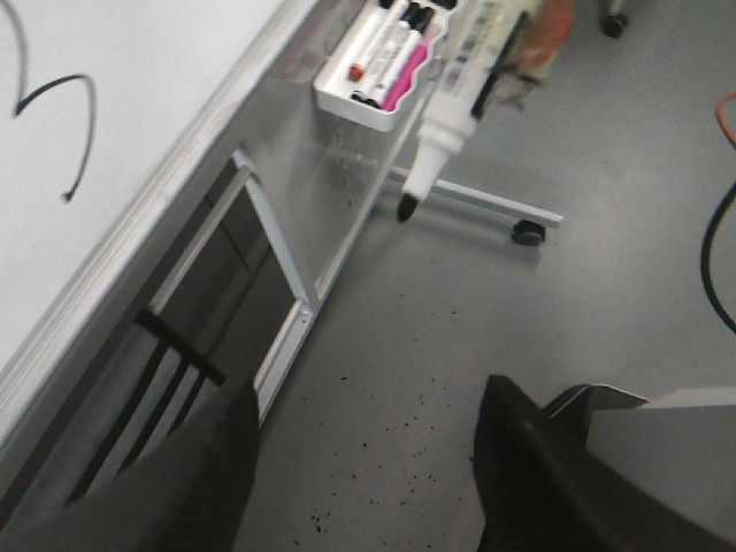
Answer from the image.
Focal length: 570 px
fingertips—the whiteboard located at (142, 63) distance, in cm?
The whiteboard lies roughly 26.3 cm from the fingertips.

